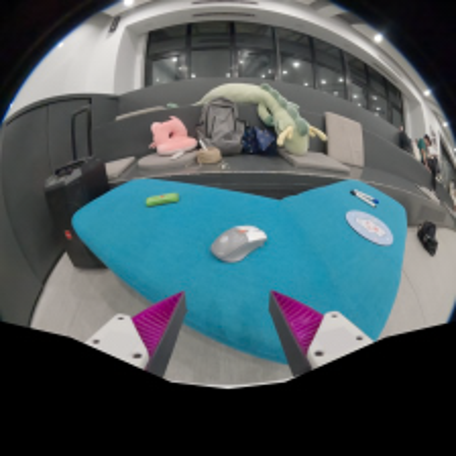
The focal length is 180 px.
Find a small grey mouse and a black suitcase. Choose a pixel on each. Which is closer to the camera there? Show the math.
Small grey mouse: at (235, 245), depth ≈ 34.3 cm
Black suitcase: at (86, 184), depth ≈ 59.3 cm
Compare the depths: 34.3 < 59.3
Closer to the camera: small grey mouse
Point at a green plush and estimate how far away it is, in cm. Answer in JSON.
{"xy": [294, 131], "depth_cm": 98.5}
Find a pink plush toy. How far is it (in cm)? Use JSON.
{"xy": [169, 137], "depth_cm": 116.0}
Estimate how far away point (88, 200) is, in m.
0.634
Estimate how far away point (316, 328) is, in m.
0.087
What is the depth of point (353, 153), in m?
1.246
